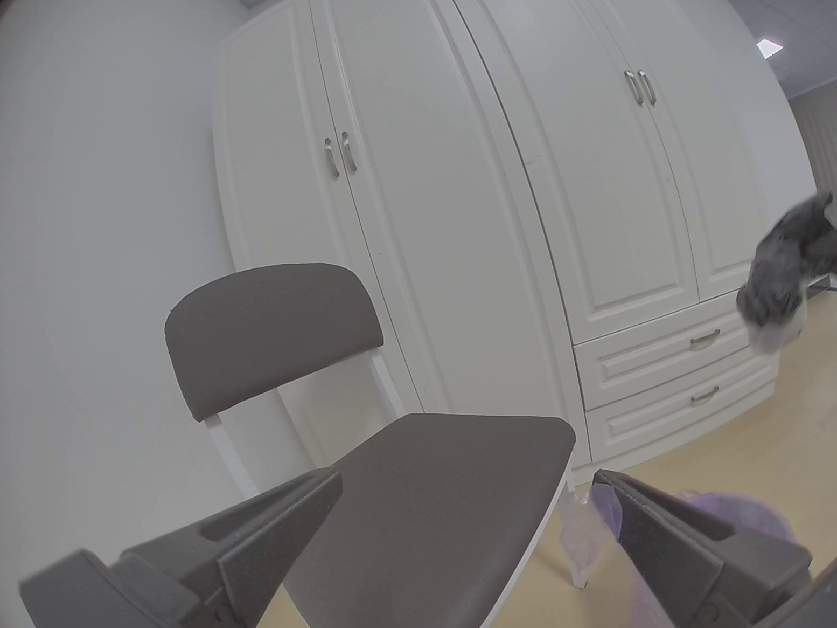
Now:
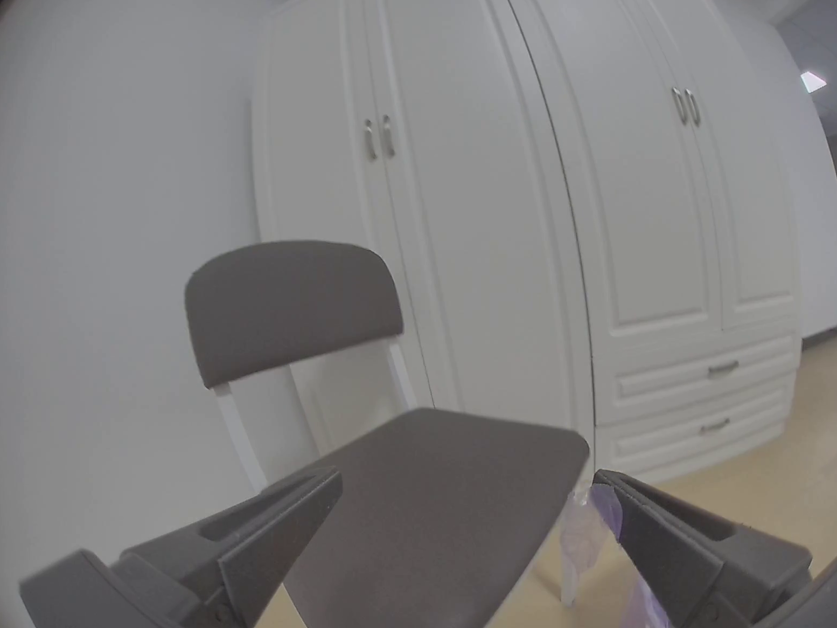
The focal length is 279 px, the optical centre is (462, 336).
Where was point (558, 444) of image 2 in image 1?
[547, 434]
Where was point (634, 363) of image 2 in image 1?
[615, 345]
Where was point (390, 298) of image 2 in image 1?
[368, 311]
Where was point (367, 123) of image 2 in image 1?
[327, 141]
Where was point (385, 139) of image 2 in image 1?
[346, 155]
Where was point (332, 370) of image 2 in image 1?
[321, 388]
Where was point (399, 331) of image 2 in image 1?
[380, 342]
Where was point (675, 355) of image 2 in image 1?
[654, 332]
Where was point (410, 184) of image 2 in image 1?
[375, 196]
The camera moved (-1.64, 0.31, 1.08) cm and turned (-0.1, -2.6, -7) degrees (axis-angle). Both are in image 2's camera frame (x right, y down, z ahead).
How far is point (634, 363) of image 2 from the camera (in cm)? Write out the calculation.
Same point in image 1: (615, 345)
Lens distortion: too large to triangulate
Estimated depth ≈ 62.0 cm
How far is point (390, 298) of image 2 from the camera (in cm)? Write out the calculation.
Same point in image 1: (368, 311)
Lens distortion: small
Without the rotation = (368, 311) rotated by (0.1, 2.6, 7) degrees = (386, 301)
Disparity in x = 386 - 390 = -4 px, too small to triangulate
Estimated depth ≈ 56.2 cm
